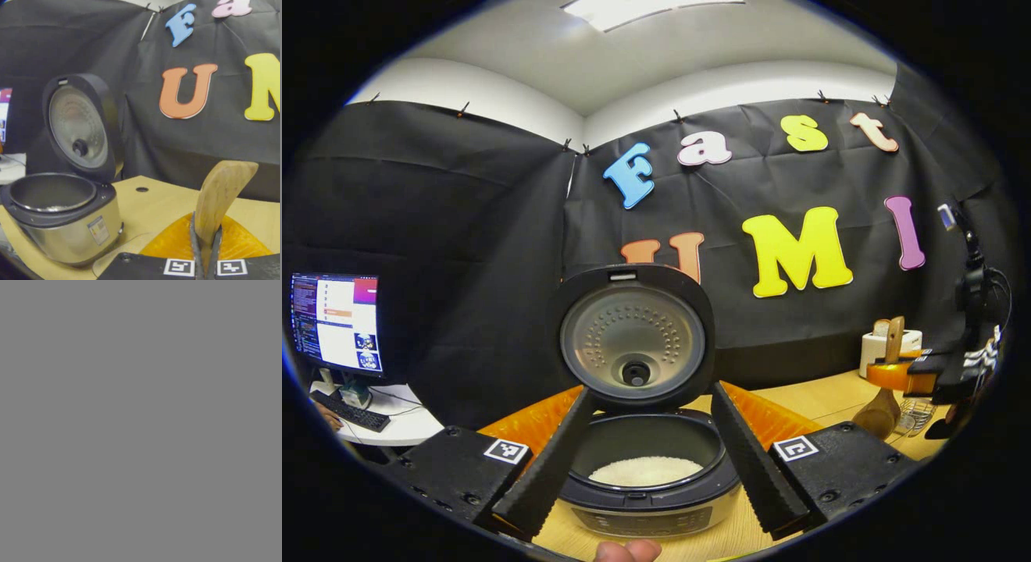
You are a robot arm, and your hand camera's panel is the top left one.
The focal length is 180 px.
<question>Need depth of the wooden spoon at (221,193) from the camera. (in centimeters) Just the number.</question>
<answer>9.5</answer>
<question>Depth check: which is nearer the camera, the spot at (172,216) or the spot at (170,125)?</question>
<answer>spot at (172,216)</answer>
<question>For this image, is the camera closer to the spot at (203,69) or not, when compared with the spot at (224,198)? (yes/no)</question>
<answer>no</answer>
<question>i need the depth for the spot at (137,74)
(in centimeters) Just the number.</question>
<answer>113.2</answer>
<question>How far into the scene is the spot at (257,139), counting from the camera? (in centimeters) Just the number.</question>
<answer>54.8</answer>
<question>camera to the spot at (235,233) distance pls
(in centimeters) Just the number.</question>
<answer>8.7</answer>
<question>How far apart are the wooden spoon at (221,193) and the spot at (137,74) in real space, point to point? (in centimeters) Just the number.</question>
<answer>116.4</answer>
